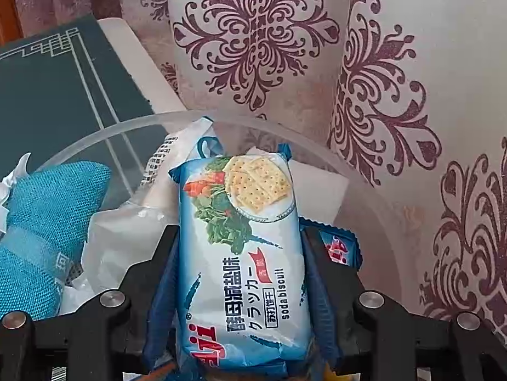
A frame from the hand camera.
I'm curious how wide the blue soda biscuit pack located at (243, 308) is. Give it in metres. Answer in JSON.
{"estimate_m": 0.039}
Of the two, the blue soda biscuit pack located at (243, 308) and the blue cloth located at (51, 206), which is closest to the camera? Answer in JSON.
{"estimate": "blue soda biscuit pack"}
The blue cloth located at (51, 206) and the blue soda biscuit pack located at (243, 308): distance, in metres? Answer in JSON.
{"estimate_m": 0.093}
